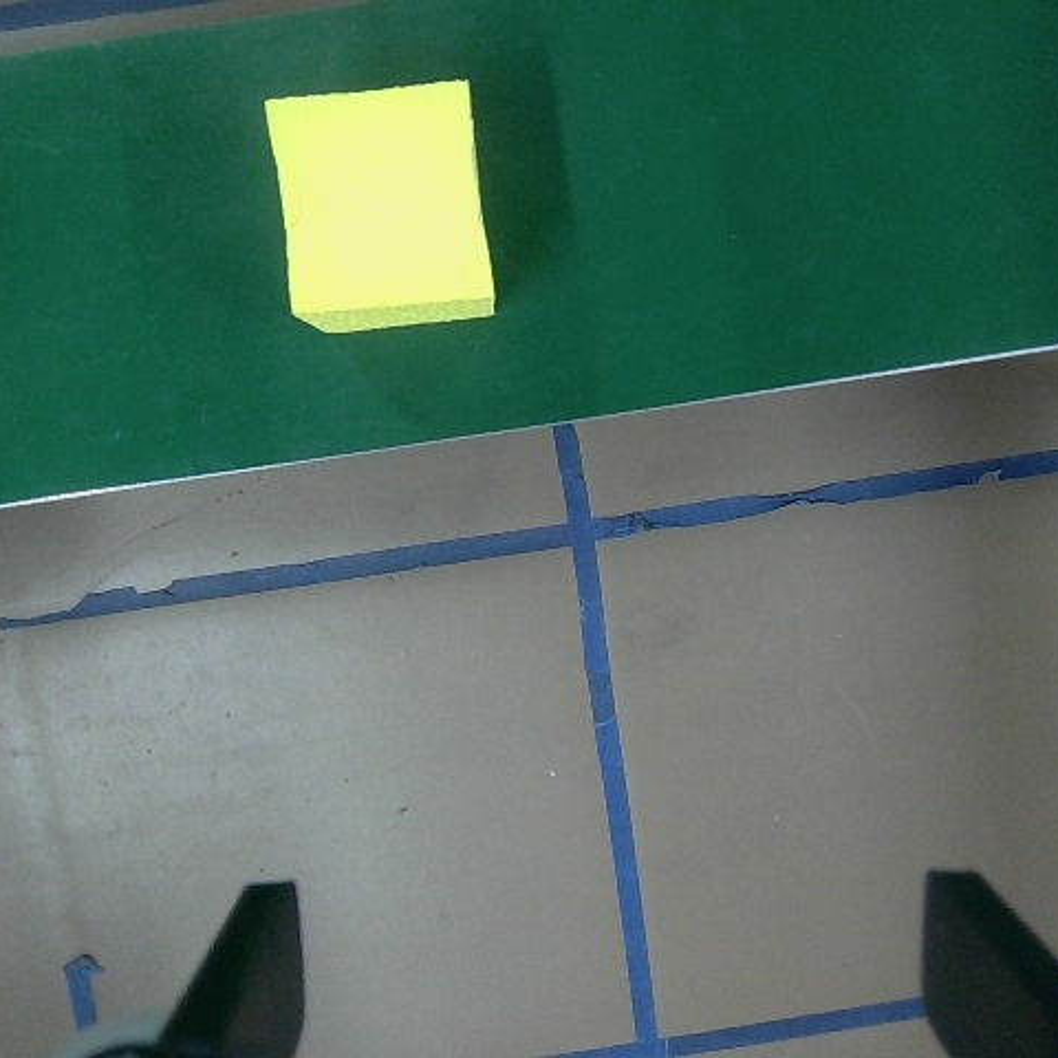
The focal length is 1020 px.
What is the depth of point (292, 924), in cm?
13.9
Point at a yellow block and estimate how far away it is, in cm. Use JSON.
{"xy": [380, 188], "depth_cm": 31.6}
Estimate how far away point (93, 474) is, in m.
0.36
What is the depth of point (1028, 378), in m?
0.44
